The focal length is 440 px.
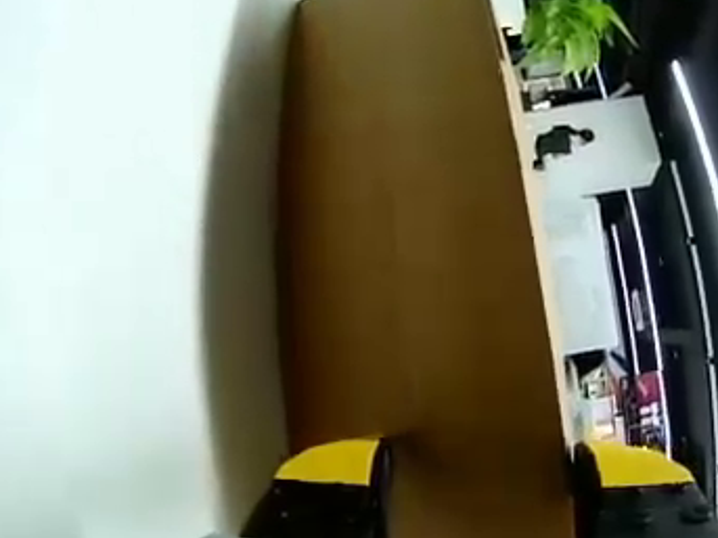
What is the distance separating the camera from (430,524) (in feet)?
0.37

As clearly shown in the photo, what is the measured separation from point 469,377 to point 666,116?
4988mm

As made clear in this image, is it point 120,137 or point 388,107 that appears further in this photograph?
point 388,107

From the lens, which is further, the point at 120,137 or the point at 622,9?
the point at 622,9

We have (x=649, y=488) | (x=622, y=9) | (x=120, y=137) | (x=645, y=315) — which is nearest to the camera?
(x=649, y=488)

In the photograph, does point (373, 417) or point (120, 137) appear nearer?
point (120, 137)

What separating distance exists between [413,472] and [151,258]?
0.307ft

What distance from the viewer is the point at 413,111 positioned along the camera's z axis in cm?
14.1

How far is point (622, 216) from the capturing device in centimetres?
447.3

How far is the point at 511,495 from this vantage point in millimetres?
104

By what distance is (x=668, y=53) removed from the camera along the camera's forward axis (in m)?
3.15

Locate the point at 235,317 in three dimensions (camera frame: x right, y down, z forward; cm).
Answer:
(-4.1, 1.6, 13.9)

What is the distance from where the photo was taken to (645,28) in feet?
11.09

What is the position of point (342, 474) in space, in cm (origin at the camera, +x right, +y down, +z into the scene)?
(-0.6, 4.6, 9.2)

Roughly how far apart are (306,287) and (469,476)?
7.9 centimetres

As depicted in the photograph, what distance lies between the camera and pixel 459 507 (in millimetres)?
110

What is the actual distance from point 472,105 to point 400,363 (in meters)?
0.08

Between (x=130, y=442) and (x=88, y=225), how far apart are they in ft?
0.17

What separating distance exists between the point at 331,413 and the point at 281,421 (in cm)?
2.4

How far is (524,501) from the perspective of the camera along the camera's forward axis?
101mm

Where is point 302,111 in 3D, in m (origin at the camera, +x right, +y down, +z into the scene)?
(-0.025, -0.062, 0.169)

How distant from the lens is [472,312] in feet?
0.39

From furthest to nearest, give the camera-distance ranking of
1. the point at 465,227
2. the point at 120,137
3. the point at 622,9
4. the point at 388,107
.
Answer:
the point at 622,9 > the point at 388,107 > the point at 465,227 > the point at 120,137
